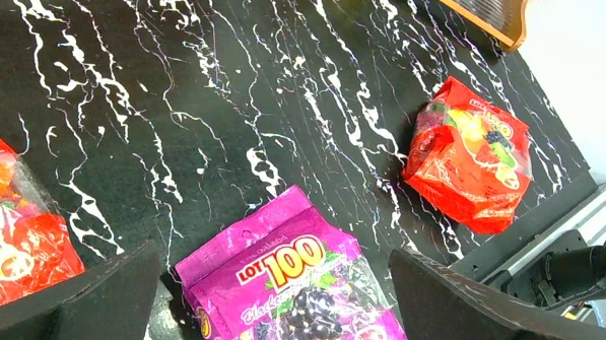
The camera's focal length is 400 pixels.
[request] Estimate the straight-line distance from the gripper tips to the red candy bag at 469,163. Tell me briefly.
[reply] About 35.9 cm straight-line.
